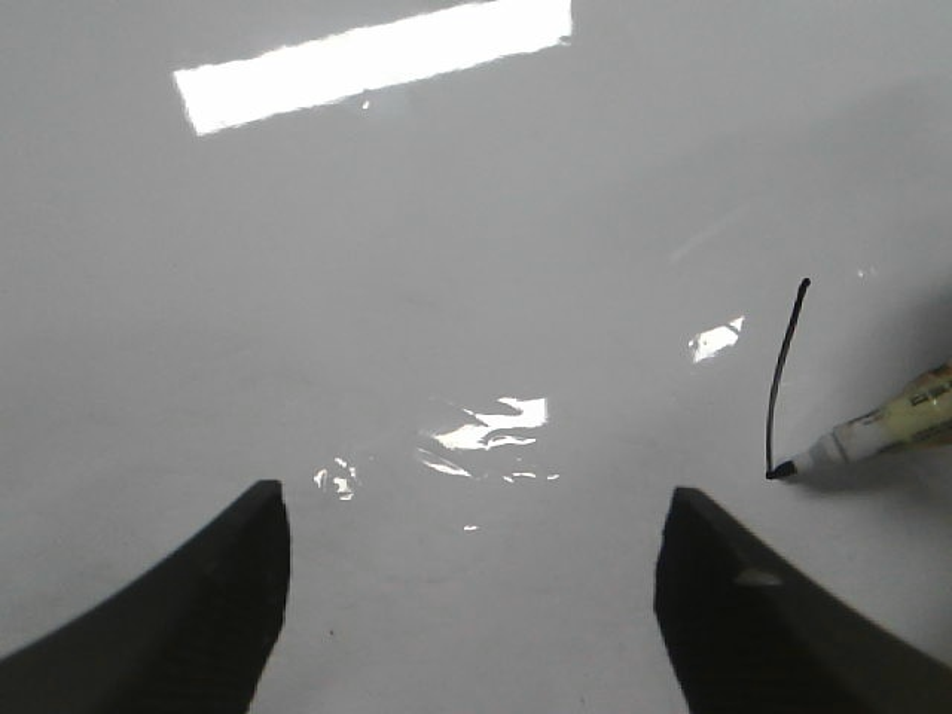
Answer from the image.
Q1. right of the claw: the marker? Return a boolean.
A1. True

Q2. Give the depth of the marker relative to the camera. I need it in millimeters.
A2. 270

